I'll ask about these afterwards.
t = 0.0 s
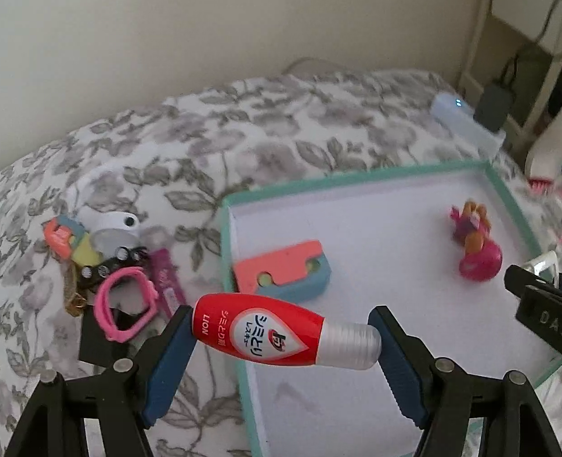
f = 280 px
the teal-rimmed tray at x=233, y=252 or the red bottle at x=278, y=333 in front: The red bottle
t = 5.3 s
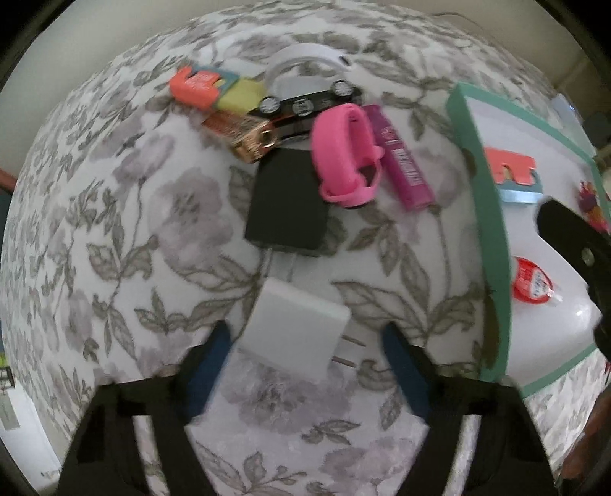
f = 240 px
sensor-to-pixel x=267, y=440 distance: 11.8 centimeters
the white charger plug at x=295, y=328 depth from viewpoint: 10.1 centimeters
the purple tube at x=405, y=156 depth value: 12.5 centimeters
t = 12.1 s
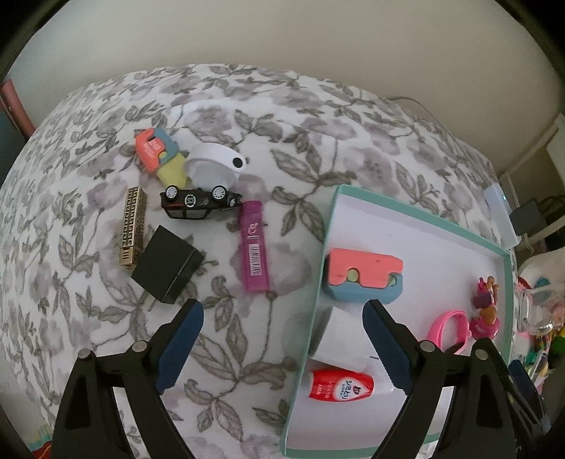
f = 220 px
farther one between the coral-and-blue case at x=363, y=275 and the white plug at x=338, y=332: The coral-and-blue case
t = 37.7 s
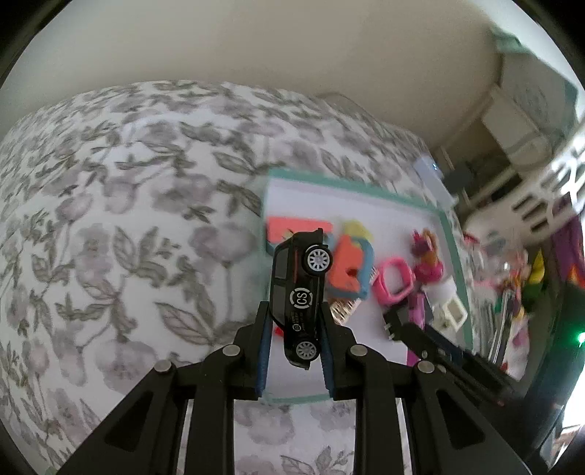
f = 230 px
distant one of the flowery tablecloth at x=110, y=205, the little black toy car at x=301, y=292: The flowery tablecloth
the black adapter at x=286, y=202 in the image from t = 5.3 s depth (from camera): 10.8 centimeters
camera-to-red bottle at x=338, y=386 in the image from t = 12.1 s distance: 13.0 centimeters
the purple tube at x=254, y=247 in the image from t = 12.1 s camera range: 17.5 centimeters
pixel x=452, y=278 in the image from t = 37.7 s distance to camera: 22.2 centimeters
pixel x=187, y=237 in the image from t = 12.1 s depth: 18.4 centimeters
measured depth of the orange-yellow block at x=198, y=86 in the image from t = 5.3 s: 13.1 centimeters
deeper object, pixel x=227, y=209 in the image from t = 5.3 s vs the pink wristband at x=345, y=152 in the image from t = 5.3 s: Pixel x=227, y=209 in the image from t = 5.3 s
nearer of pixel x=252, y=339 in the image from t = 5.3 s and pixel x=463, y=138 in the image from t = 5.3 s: Pixel x=252, y=339 in the image from t = 5.3 s
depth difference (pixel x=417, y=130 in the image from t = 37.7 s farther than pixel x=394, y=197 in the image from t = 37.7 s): 18.3 centimeters
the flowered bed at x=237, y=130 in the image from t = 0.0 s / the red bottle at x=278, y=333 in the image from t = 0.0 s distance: 28.3 centimeters
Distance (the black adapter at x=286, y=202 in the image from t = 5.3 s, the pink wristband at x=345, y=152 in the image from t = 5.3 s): 3.6 centimeters
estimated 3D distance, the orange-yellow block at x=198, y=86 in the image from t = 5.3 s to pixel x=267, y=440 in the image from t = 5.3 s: 25.9 centimeters
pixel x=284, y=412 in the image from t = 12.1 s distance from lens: 13.9 centimeters
